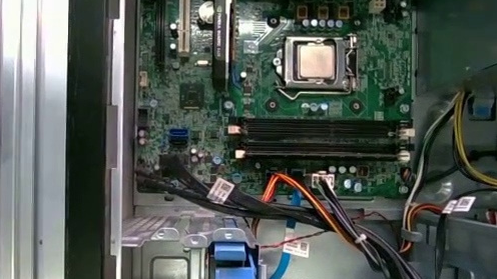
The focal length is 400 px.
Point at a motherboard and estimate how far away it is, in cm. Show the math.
Position in the image: (276, 33)
Opposite edges: (138, 65), (411, 65)
Size in the image = 411 - 138 = 273 px
True size: about 24.2 cm
Distance = focal length * true size / size in the image = 400 * 24.2 / 273 = 35.5 cm
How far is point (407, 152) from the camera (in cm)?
33.4
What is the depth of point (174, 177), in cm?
30.5
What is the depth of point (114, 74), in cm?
20.1
